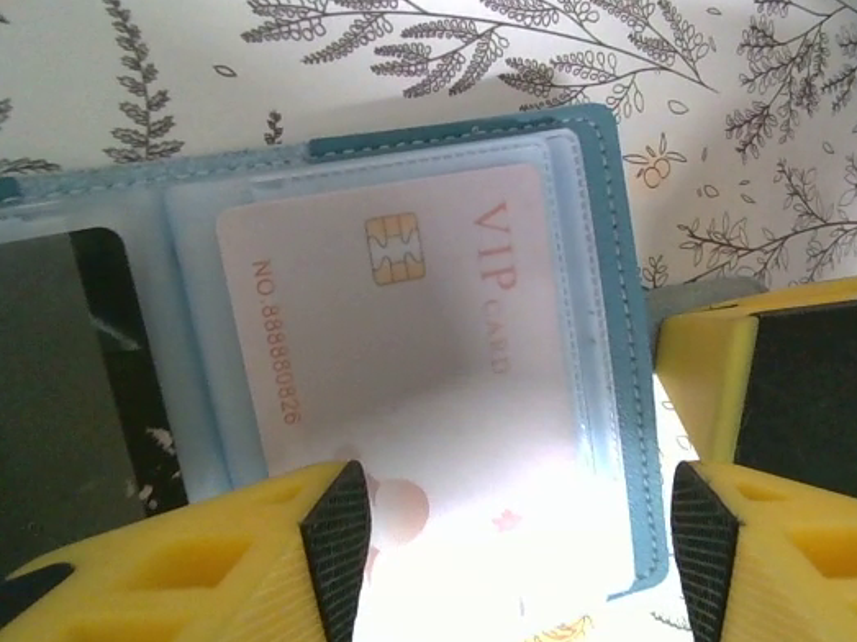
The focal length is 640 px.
up or down, end-effector frame, gripper line to the wallet, how far
Report lengths in cm. Tell me briefly.
2 cm up in the wrist view.
What would it take, sideways and vertically, for the arm to point at the dark card near (76, 443)? Report lengths in cm. Answer in a sentence.
Slide 7 cm left and 1 cm up.
Based on this wrist cam shot, is the wallet left of where the TCP is now?
yes
Is the gripper going to be short of the wallet even after moving 1.2 cm in the direction it points?
yes
